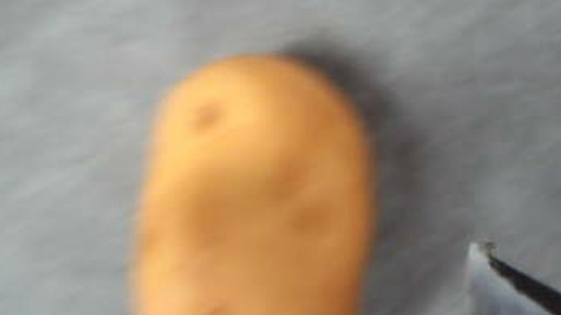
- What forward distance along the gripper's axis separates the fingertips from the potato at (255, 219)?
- 34 millimetres.
